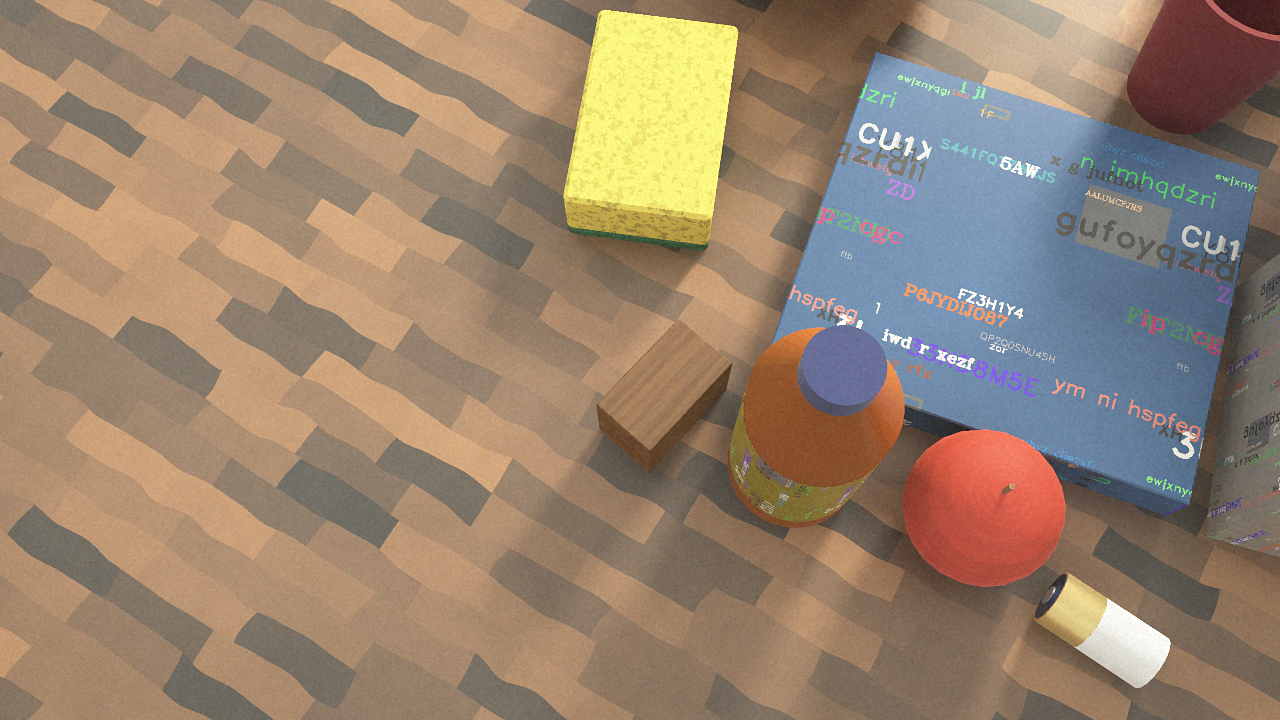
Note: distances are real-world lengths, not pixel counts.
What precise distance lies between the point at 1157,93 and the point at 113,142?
0.542 metres

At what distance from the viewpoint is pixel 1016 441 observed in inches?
18.56

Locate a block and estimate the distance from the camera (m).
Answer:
(663, 395), 0.490 m

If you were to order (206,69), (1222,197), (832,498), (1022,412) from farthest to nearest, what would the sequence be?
(206,69), (1222,197), (1022,412), (832,498)

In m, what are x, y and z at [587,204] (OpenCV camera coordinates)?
(-0.025, -0.075, 0.528)

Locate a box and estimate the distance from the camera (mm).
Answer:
(1032, 275), 526 mm

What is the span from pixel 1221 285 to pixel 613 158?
297 mm

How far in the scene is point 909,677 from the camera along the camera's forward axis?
1.606 ft

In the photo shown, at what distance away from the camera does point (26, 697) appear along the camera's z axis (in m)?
0.487

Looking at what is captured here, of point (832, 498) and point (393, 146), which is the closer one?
point (832, 498)

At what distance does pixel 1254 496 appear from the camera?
0.473 m

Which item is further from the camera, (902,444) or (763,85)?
(763,85)

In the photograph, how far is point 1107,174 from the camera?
54.3 centimetres

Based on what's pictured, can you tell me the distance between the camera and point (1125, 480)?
0.493 metres

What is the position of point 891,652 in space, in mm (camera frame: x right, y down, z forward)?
(113, 131, 493)

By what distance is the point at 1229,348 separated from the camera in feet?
1.769

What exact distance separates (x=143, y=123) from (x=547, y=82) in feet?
0.707

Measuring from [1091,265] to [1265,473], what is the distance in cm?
12.1

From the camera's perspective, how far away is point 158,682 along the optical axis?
489mm
